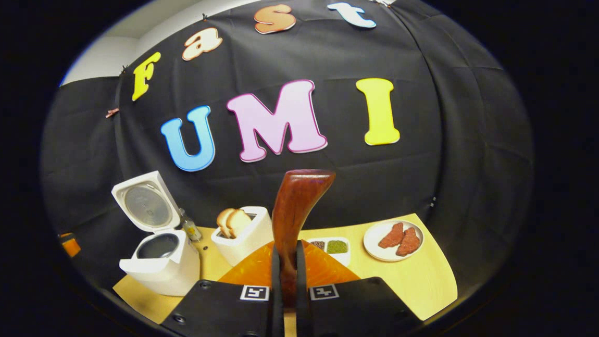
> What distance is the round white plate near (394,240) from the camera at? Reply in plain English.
41.6 cm, roughly.
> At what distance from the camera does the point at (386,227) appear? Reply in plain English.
It's about 49.4 cm away.
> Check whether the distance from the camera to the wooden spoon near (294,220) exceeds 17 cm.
no
